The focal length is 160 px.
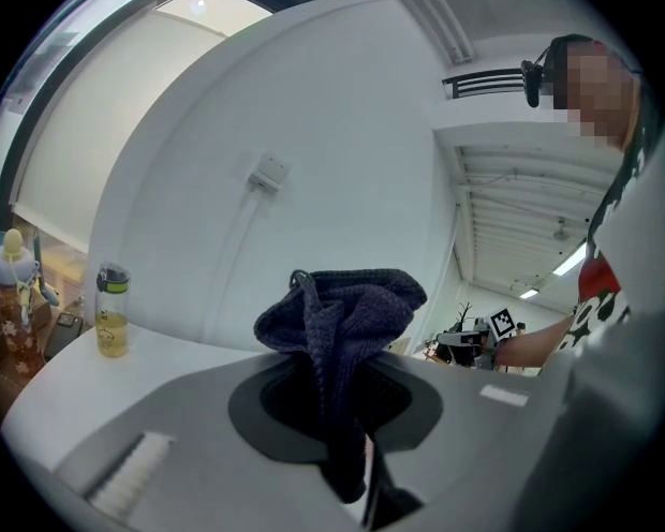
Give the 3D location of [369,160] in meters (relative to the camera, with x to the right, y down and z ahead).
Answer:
(0.164, -0.467, 0.633)

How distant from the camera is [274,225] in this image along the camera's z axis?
457 mm

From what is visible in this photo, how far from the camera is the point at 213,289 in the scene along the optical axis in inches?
15.06

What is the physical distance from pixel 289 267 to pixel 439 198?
4.783ft

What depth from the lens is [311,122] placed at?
43.9 centimetres

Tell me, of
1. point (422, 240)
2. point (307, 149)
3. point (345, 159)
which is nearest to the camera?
point (307, 149)

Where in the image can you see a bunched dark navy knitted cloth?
(342, 311)

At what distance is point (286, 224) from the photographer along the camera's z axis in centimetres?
48.2

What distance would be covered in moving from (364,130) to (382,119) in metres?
0.186

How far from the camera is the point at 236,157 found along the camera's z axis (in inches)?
13.50

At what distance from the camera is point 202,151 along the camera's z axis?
0.934 feet

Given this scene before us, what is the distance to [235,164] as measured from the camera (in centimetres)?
34.7

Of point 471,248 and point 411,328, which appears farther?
point 471,248

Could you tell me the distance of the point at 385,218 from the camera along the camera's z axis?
2.574ft

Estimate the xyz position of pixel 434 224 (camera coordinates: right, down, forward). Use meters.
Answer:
(0.903, -0.366, 1.272)

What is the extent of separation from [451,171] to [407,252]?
116.3cm

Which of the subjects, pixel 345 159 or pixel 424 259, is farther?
pixel 424 259

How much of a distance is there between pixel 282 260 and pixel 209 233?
223 mm
